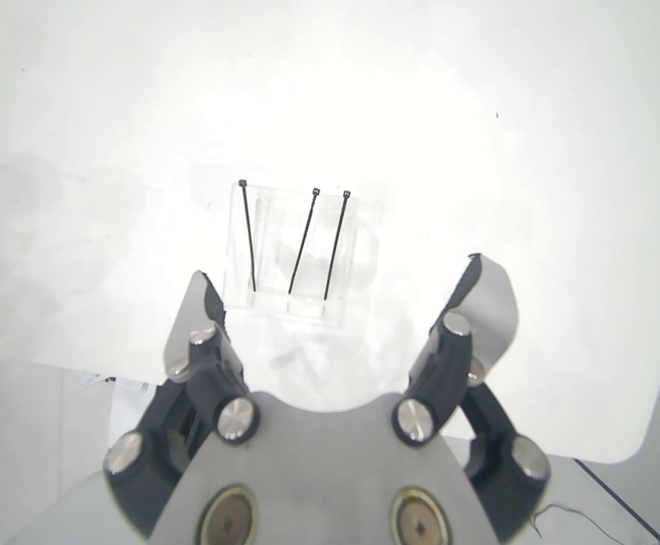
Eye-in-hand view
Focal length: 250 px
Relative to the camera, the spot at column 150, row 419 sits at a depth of 0.064 m.
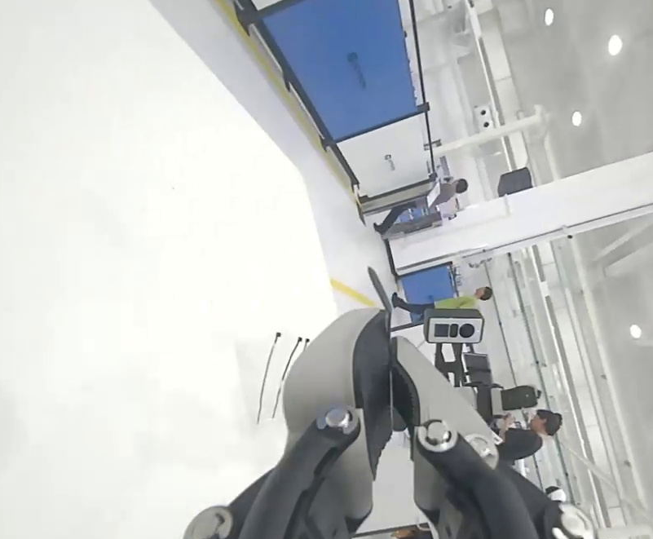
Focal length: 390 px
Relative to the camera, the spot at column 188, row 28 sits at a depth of 1.702 m.
